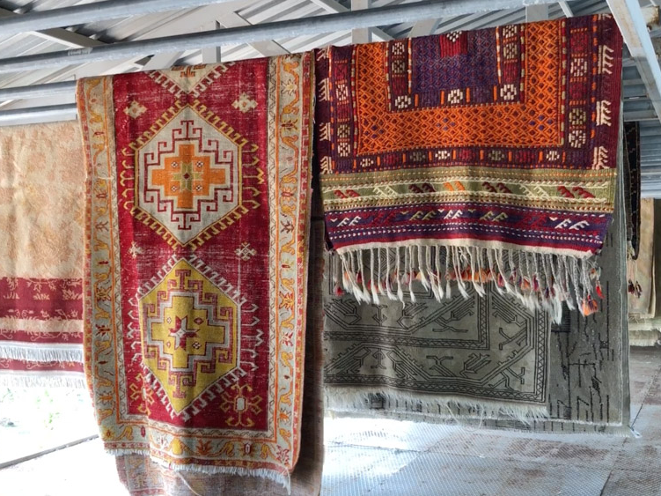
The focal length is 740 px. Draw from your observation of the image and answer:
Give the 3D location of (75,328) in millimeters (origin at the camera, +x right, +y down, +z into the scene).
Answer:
(-895, 281, 2582)

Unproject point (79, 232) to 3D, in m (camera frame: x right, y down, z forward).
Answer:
(-0.88, -0.06, 2.58)

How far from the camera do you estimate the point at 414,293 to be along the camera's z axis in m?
2.41

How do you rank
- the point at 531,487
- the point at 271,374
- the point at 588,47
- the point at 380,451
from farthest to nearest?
the point at 380,451 → the point at 531,487 → the point at 271,374 → the point at 588,47

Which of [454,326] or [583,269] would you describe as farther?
[454,326]

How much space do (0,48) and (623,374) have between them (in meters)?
3.25

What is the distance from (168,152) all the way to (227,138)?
0.19m

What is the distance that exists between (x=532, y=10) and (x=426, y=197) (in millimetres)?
730

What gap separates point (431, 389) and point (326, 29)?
116 cm

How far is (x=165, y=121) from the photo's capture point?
7.27 feet

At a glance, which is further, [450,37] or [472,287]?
[472,287]

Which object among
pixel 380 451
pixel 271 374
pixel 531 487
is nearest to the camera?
pixel 271 374

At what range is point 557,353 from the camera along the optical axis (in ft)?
7.66

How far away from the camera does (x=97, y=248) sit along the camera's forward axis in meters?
2.27

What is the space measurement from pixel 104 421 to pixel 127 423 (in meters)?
0.07

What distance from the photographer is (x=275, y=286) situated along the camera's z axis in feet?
7.05

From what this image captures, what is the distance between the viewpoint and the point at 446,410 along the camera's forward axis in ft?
7.77

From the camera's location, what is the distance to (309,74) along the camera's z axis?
82.3 inches

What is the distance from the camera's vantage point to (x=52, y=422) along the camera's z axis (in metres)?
8.63

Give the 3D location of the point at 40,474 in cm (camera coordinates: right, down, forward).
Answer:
(-197, 154, 502)

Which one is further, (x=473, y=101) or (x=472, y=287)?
(x=472, y=287)

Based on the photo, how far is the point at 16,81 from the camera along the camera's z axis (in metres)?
4.27

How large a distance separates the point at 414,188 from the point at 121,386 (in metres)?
1.10
